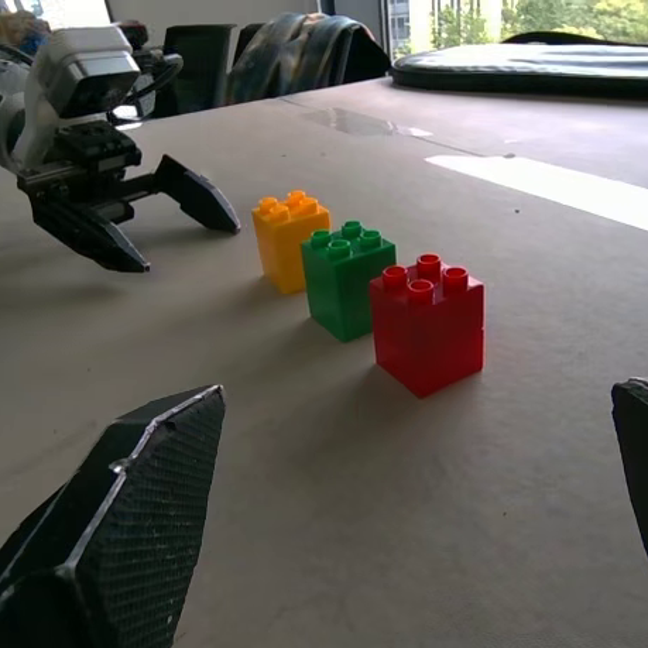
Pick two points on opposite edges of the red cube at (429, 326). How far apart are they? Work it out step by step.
Physical span ≈ 4.0 cm
Edges: (373, 326), (483, 326)
Span in pixels = 483 − 373 = 110 px
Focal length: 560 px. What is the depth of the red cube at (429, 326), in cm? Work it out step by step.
Depth = focal length × physical span ÷ span in pixels = 560 × 4.0 ÷ 110 = 20.4 cm
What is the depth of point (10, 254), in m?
0.36
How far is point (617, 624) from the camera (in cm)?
12.7
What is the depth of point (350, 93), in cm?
78.4
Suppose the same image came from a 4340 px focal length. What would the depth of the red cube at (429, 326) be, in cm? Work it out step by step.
Depth = focal length × physical span ÷ span in pixels = 4340 × 4.0 ÷ 110 = 157.8 cm
